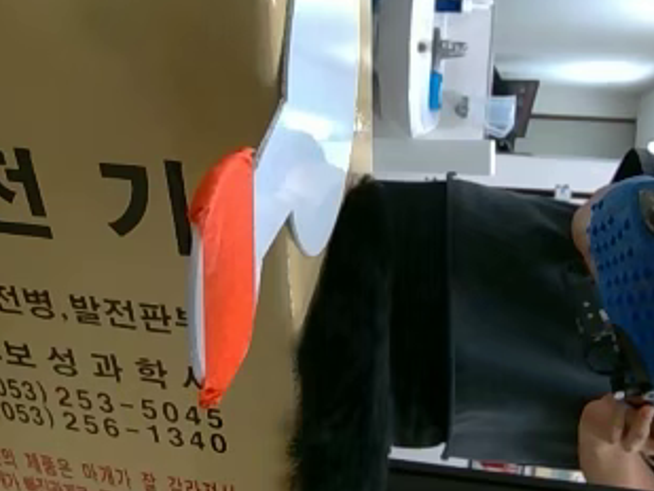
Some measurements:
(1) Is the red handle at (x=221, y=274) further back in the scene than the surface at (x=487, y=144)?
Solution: no
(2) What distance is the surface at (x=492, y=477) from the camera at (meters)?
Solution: Somewhere near 0.851 meters.
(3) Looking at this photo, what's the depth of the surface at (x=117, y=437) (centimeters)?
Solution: It's 19.4 centimeters away.
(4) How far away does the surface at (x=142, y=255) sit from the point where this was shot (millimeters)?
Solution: About 157 millimeters.
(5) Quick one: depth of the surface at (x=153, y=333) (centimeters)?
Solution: Estimated at 17.0 centimeters.
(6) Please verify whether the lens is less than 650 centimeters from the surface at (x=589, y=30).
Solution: yes
